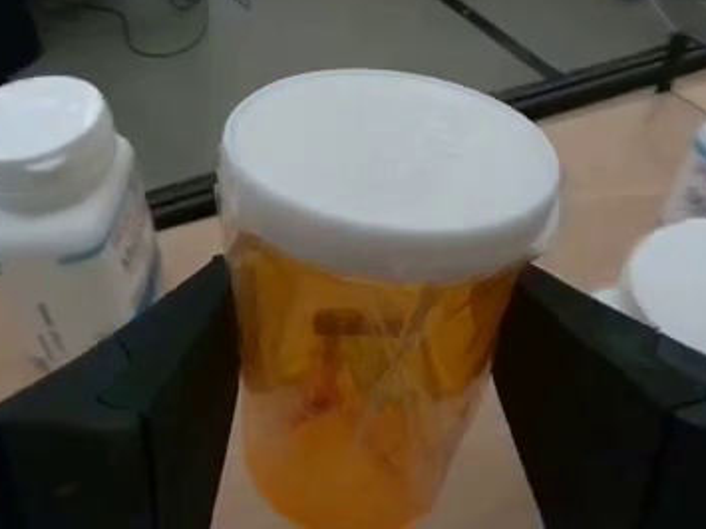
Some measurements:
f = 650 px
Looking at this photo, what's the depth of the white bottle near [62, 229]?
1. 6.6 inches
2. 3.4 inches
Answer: 1. 6.6 inches
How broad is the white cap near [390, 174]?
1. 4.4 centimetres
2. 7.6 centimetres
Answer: 1. 4.4 centimetres
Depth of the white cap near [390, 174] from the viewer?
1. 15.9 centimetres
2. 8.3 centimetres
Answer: 2. 8.3 centimetres
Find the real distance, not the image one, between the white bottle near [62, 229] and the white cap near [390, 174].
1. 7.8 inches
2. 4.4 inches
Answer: 2. 4.4 inches
